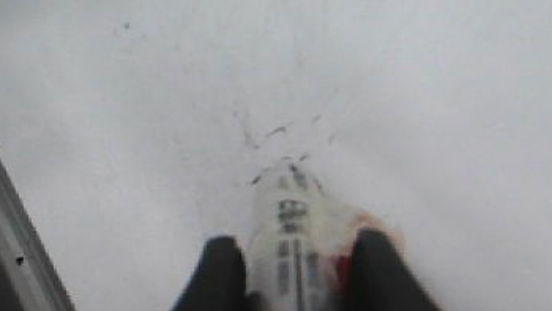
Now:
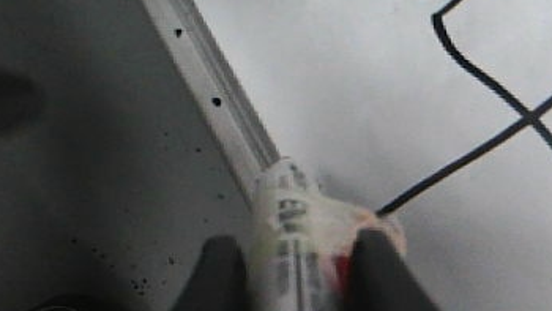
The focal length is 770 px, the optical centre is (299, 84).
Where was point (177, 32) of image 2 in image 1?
[18, 260]
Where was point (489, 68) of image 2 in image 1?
hidden
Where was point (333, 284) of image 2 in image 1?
on the gripper
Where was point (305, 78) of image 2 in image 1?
[131, 302]
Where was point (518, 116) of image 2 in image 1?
out of view
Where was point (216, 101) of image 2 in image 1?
out of view
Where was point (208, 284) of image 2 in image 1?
on the gripper
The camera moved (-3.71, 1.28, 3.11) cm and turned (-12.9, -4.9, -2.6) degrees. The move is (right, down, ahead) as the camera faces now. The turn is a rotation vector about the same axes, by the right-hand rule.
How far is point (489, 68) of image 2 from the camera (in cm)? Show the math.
In image 1: hidden, so can't triangulate
Depth ≈ 20.6 cm
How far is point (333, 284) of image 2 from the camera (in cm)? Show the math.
In image 1: it moves with the camera, so can't triangulate
Depth ≈ 10.7 cm
